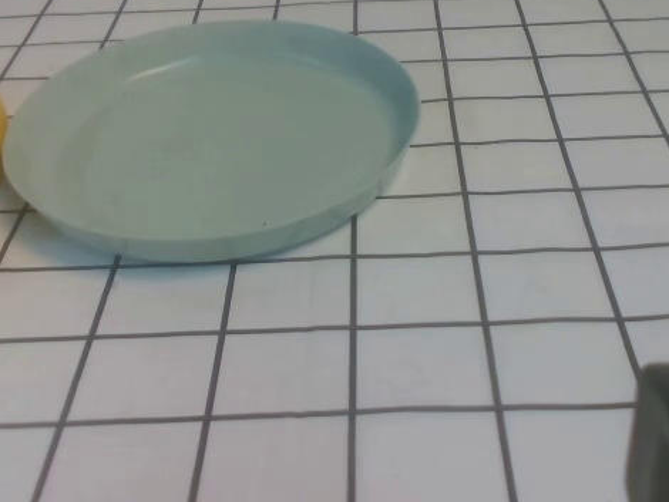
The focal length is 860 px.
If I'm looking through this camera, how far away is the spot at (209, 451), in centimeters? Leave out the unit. 29.0
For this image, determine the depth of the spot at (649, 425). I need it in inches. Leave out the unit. 4.4
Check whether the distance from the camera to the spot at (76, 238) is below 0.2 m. Nope
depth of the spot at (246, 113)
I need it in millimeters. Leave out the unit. 458
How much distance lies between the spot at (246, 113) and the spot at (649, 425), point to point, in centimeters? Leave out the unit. 37.0
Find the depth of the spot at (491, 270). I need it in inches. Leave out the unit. 13.8
